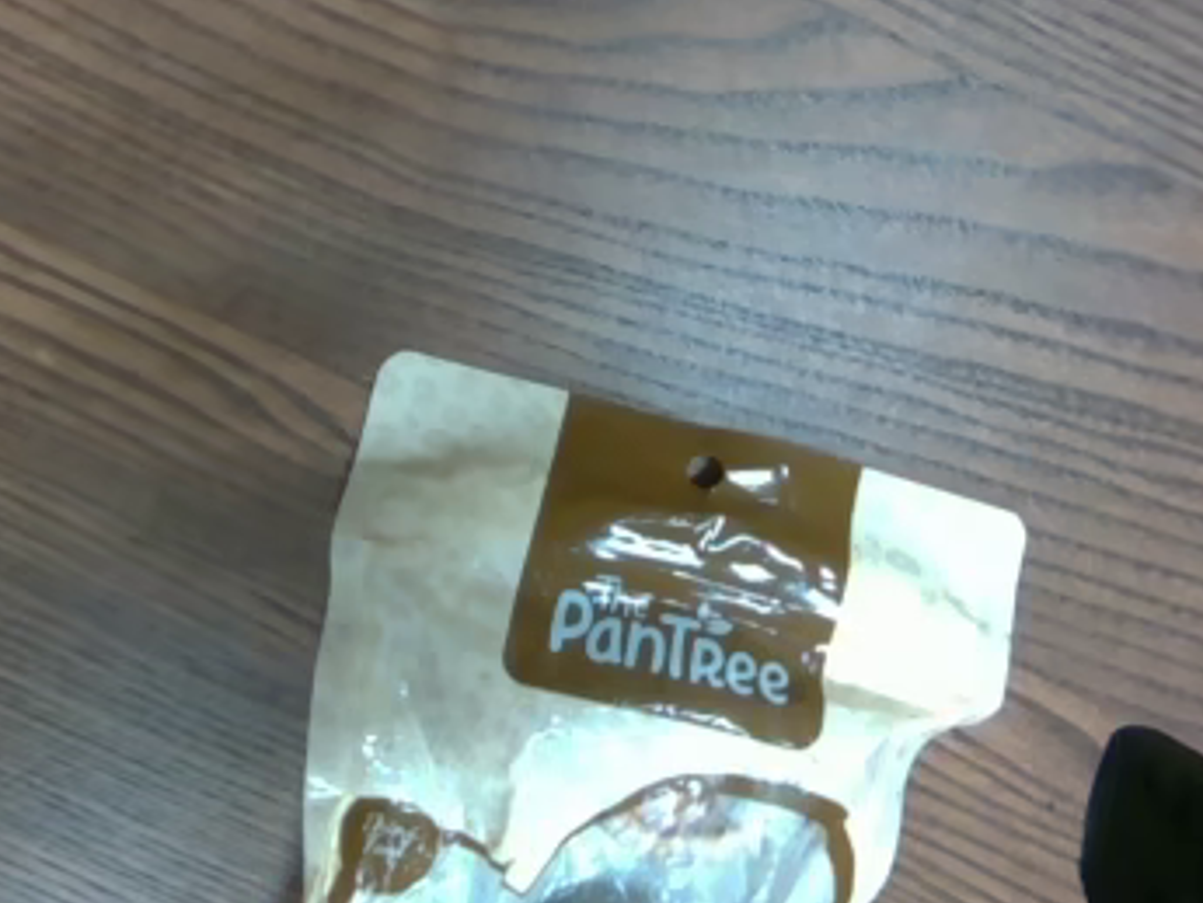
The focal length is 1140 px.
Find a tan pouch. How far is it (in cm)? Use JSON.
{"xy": [671, 615], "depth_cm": 24.4}
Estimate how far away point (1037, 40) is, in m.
0.258
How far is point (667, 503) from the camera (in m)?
0.249
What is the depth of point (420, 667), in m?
0.255
